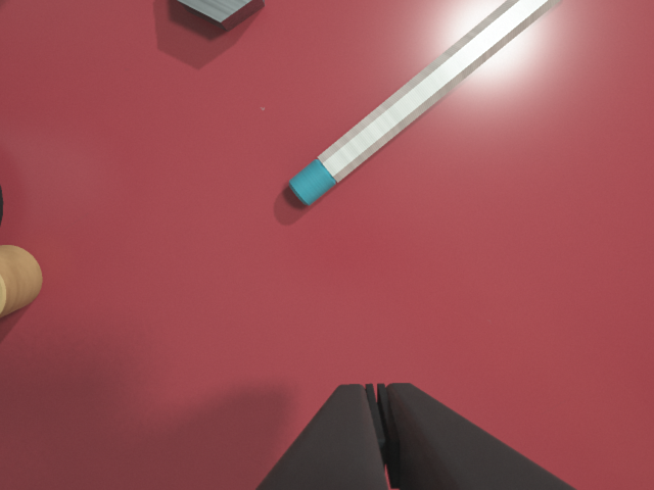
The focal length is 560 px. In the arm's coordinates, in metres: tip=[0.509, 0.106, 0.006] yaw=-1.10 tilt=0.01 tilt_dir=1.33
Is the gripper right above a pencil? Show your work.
Pencil: at (416, 96)
Going straight down, the gripper lands at: (356, 308)
Gap right in the image ~ 0.020 m
Gap up in the image ~ 0.072 m
Image right, in the arm's axes = (cos(yaw), sin(yaw)) = (cos(-1.10), sin(-1.10)) = (0.454, -0.891)
Image up, in the arm's axes = (-sin(yaw), cos(yaw)) = (0.891, 0.454)
Move = gap right * image right + gap up * image up = 0.020 * (0.454, -0.891) + 0.072 * (0.891, 0.454) = (0.073, 0.015) m
Goal = tip + move = (0.509, 0.106) + (0.073, 0.015) = (0.582, 0.121) m
Distance to move = sqrt(0.073**2 + 0.015**2) = 0.075 m
Lined up (within 0.02 m)? 0.075 >= 0.02, so no
